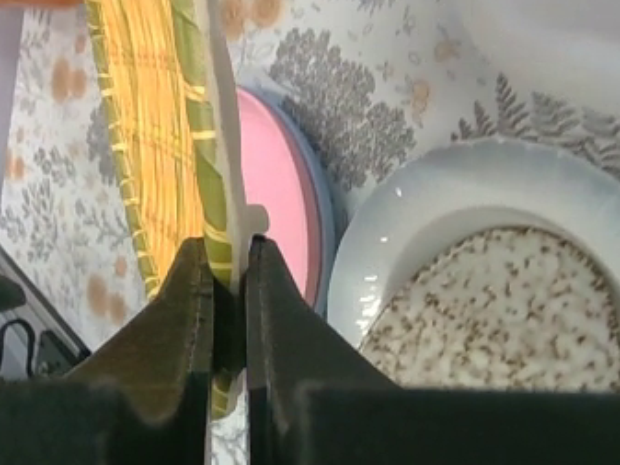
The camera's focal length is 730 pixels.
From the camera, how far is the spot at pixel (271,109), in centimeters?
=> 41.4
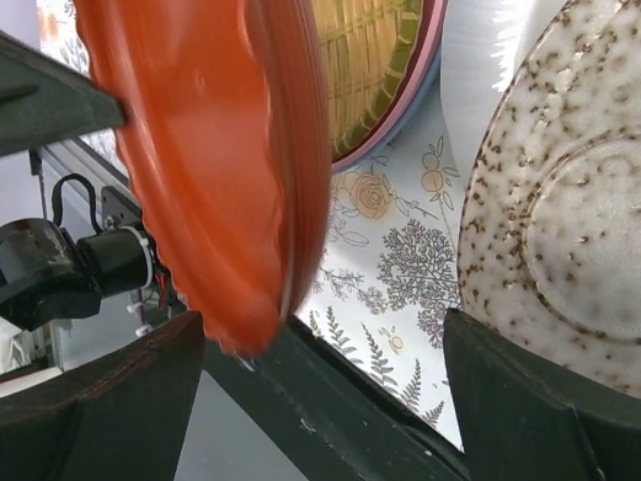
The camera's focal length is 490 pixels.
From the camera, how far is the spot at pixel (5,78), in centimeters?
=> 20.7
